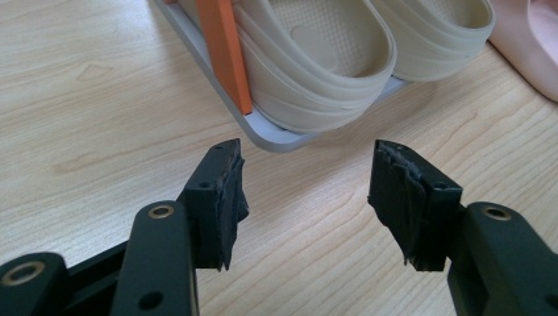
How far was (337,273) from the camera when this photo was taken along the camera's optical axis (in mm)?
165

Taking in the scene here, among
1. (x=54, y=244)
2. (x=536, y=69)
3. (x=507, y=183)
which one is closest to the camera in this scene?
(x=54, y=244)

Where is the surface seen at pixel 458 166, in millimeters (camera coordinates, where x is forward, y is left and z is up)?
(223, -141, -7)

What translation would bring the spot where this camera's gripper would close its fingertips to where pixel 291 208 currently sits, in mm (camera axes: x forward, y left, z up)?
(64, 2, -29)

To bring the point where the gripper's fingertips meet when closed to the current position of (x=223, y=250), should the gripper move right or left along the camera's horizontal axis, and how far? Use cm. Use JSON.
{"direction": "left", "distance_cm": 2.5}

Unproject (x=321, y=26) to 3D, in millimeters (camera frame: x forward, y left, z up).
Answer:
(191, -29, 88)

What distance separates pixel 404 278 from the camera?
17.4 cm

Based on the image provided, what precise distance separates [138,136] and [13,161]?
62 millimetres

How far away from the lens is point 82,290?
0.06 meters

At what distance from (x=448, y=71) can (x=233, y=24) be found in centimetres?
16.8

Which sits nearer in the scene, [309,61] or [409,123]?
[309,61]

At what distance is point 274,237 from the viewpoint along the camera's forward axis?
0.543 feet

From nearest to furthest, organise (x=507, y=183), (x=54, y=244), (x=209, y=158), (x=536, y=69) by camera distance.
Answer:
(x=209, y=158) → (x=54, y=244) → (x=507, y=183) → (x=536, y=69)

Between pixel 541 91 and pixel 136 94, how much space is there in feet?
1.24

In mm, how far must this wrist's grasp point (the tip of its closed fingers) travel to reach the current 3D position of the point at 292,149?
82

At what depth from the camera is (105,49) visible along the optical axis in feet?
0.63

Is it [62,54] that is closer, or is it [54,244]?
[54,244]

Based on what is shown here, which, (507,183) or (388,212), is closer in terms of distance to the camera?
(388,212)

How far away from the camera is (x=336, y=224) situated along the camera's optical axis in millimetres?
178

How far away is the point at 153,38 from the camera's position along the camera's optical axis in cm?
20.6

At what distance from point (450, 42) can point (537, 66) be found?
0.563 feet

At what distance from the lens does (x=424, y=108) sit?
9.55 inches

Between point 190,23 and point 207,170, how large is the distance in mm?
162

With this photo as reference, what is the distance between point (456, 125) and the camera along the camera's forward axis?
243 mm

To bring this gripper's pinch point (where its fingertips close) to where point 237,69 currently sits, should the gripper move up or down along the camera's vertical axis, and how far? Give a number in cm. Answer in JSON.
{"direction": "up", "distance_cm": 5.3}

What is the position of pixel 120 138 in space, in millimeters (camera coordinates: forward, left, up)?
(169, 94, 11)

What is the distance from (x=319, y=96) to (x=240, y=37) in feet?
0.19
